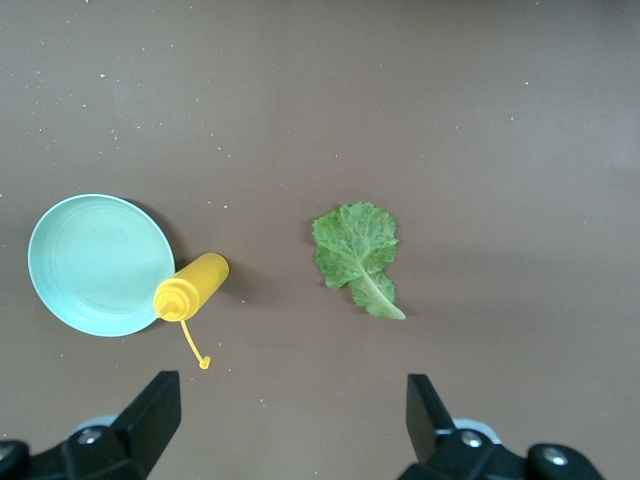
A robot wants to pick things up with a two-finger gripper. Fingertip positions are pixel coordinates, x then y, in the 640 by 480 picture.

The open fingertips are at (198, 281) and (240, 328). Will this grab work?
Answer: No

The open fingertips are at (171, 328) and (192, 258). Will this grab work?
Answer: Yes

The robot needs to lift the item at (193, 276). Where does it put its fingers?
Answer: [[160, 271], [204, 316]]

